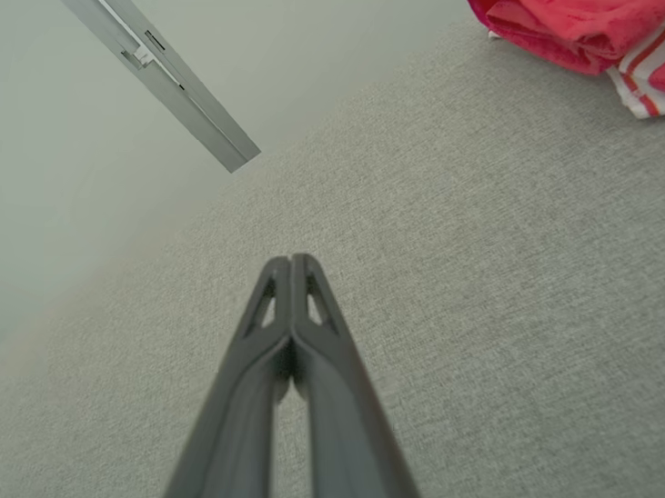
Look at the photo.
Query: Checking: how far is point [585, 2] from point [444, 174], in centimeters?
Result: I get 9.9 cm.
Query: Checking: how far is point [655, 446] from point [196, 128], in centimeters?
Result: I get 72.4 cm.
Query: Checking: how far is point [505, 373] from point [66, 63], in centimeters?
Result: I get 73.9 cm.
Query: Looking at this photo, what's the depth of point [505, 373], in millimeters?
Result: Point [505, 373] sits about 175 mm away.
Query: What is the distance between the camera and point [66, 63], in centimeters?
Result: Roughly 63.4 cm from the viewpoint.
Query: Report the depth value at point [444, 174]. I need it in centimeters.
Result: Around 25.4 cm.
